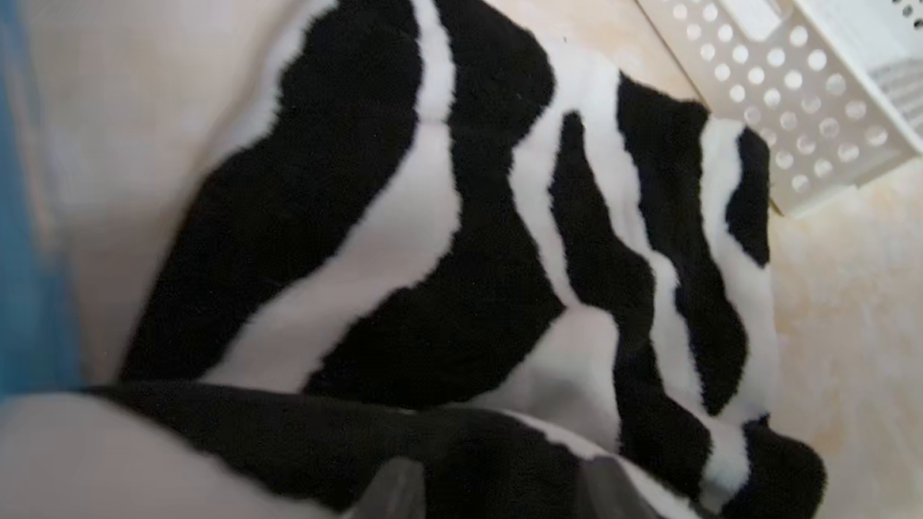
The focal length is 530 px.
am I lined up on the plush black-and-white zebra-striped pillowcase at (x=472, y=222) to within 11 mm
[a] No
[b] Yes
a
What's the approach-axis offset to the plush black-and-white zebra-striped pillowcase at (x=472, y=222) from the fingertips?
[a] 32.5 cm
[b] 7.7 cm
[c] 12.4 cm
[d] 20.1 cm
c
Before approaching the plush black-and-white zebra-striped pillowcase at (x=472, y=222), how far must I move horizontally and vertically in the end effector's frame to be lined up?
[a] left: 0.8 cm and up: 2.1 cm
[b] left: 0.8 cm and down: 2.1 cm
b
